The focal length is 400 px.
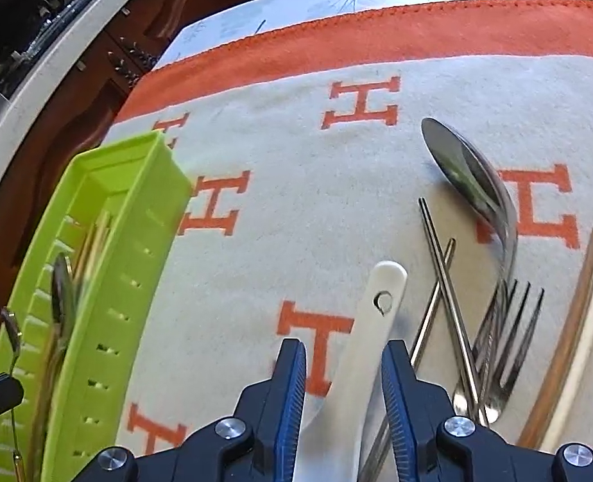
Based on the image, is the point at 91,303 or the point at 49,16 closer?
the point at 91,303

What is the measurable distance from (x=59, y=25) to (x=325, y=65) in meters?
0.608

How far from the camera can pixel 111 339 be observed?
0.640ft

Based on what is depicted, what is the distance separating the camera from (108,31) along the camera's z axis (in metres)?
0.485

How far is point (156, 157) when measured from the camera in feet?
0.720

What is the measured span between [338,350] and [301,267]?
0.046 meters

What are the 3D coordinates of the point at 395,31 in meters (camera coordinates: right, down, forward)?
(0.067, -0.152, 0.249)

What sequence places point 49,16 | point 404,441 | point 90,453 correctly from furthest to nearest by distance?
point 49,16 > point 90,453 > point 404,441

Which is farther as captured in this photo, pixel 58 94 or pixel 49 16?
pixel 49 16

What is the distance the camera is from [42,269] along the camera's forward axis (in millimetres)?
253

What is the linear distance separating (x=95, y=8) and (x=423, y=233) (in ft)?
1.825

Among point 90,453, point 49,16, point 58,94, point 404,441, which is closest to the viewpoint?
point 404,441

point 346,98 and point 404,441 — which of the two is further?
point 346,98

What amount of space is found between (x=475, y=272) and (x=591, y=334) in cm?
5.5

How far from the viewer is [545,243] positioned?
140 mm

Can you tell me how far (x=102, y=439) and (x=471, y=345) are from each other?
197 mm

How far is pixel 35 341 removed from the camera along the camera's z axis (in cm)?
24.2

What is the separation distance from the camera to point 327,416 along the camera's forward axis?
0.137 metres

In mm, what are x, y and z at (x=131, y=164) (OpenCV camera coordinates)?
(-118, -54, 260)

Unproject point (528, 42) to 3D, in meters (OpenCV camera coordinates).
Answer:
(0.142, -0.129, 0.194)

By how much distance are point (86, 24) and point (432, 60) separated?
0.480m

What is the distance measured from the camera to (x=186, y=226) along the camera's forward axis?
0.241m

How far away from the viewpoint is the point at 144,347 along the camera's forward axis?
21.1cm
